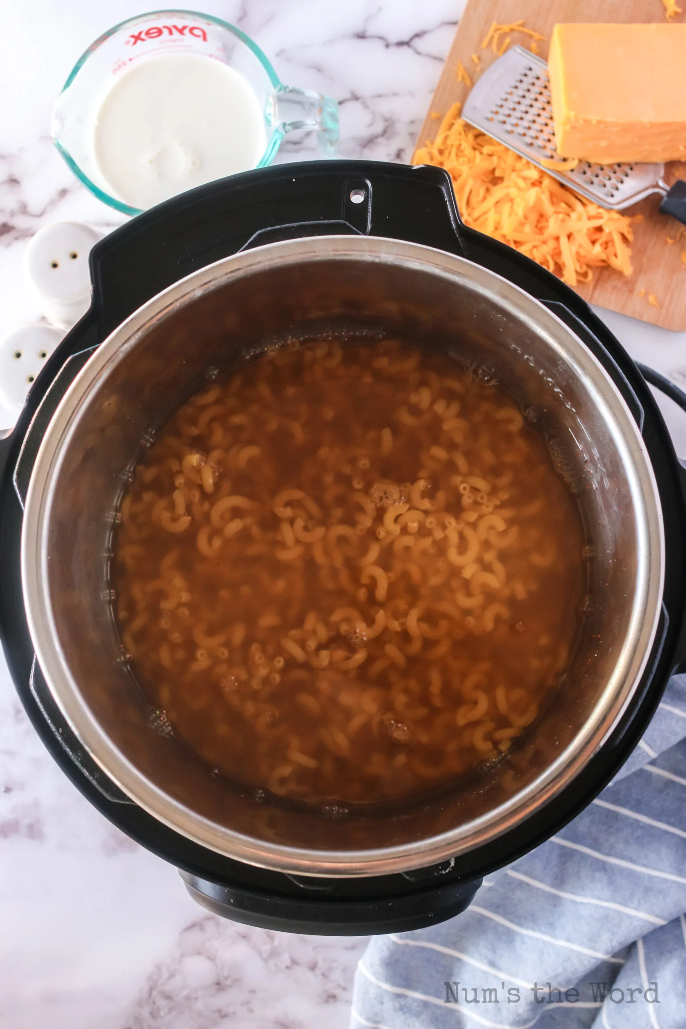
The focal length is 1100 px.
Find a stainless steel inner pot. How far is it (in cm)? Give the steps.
Location: (217, 344)
Opposite edges: (27, 606), (649, 462)
Size in the image = sqrt((649 - 27)^2 + (606 - 462)^2) = 638 px
True size ≈ 26.9 cm
Distance = focal length * true size / size in the image = 1100 * 26.9 / 638 = 46.4 cm
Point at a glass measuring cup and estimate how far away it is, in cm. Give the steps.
Location: (178, 41)
Opposite edges: (61, 93), (334, 101)
Size in the image = sqrt((334 - 61)^2 + (101 - 93)^2) = 273 px
True size ≈ 13.8 cm
Distance = focal length * true size / size in the image = 1100 * 13.8 / 273 = 55.6 cm
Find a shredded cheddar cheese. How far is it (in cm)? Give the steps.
Location: (528, 205)
Opposite edges: (427, 143), (631, 273)
Size in the image = sqrt((631 - 427)^2 + (273 - 143)^2) = 242 px
True size ≈ 12.2 cm
Distance = focal length * true size / size in the image = 1100 * 12.2 / 242 = 55.5 cm
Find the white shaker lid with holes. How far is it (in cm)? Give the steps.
Location: (61, 271)
Opposite edges: (60, 327), (62, 221)
Size in the image = sqrt((62 - 60)^2 + (327 - 221)^2) = 106 px
True size ≈ 5.2 cm
Distance = focal length * true size / size in the image = 1100 * 5.2 / 106 = 54.0 cm
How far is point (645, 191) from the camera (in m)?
0.561
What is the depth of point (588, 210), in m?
0.562
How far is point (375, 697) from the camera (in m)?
0.502
